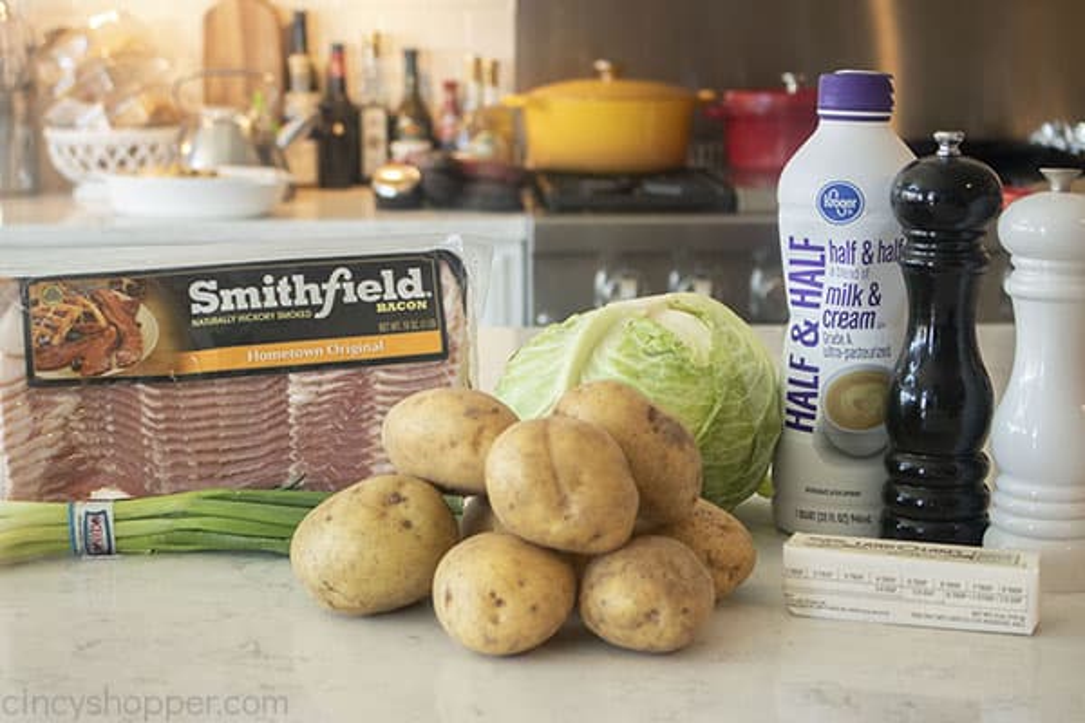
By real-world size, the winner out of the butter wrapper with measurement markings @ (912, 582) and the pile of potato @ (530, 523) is the pile of potato.
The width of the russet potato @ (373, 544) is 84 mm.
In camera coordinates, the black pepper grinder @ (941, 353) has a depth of 1262 mm.
